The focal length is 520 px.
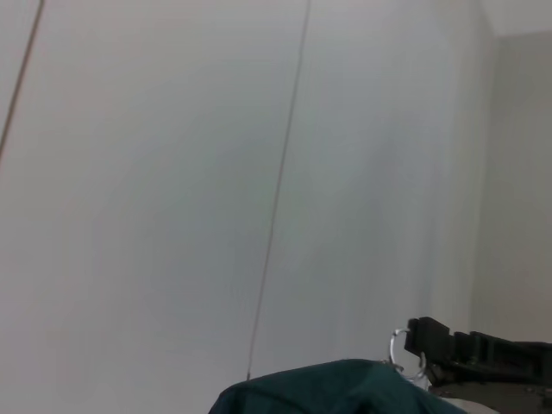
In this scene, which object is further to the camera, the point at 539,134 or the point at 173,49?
the point at 539,134

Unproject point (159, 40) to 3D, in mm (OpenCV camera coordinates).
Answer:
(-110, -167, 523)

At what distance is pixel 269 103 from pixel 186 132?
0.158 meters

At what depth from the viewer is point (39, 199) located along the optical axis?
0.424 meters

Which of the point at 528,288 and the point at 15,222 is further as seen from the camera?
the point at 528,288

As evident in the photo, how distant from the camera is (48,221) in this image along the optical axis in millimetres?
432

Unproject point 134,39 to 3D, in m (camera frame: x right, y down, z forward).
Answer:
(-0.127, -0.161, 0.499)

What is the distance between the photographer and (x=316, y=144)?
774 mm

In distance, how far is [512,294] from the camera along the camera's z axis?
57.87 inches

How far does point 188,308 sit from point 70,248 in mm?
159

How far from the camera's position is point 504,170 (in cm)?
157.9

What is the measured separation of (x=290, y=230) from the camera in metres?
0.723

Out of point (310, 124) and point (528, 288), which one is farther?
point (528, 288)

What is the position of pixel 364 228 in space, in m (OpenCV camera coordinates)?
(0.164, 0.034, 0.913)

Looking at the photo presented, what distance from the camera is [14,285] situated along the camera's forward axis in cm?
41.0

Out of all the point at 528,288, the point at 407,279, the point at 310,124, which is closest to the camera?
the point at 310,124

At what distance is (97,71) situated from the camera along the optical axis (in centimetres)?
46.6

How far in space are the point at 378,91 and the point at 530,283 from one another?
838 mm

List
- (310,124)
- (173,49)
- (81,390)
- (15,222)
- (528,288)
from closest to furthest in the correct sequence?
(15,222) → (81,390) → (173,49) → (310,124) → (528,288)

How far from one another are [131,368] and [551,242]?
4.327ft

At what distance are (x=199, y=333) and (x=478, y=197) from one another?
1167 mm

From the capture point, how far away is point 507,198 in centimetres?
155.1

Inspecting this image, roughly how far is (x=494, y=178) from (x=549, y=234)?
0.223 metres
